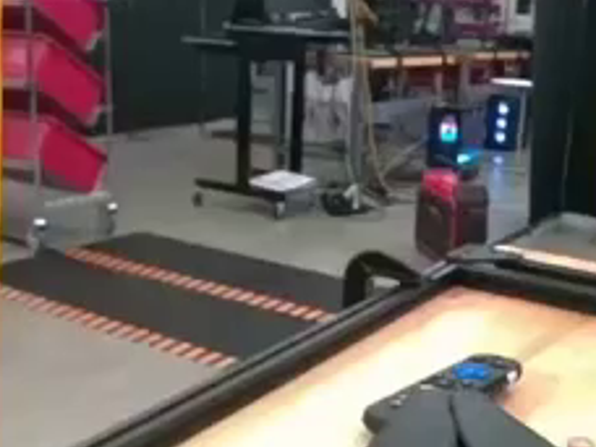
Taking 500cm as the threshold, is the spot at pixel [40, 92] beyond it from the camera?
nope

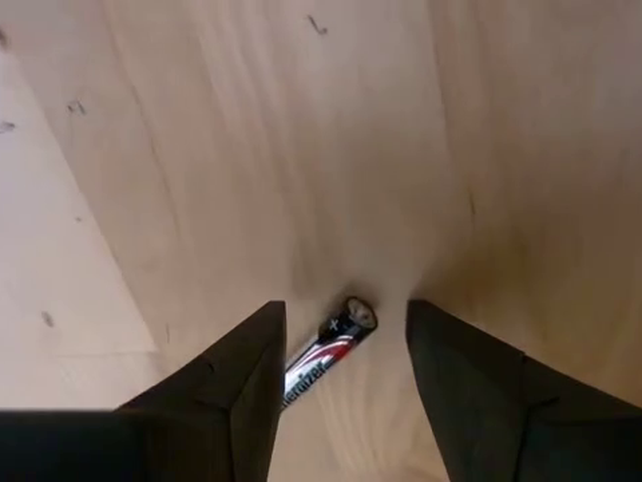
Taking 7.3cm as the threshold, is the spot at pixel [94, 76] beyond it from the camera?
yep

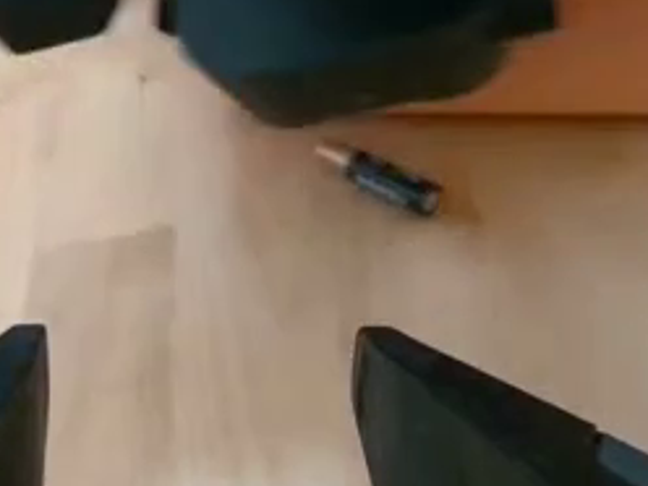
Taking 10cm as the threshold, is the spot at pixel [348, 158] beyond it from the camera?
yep

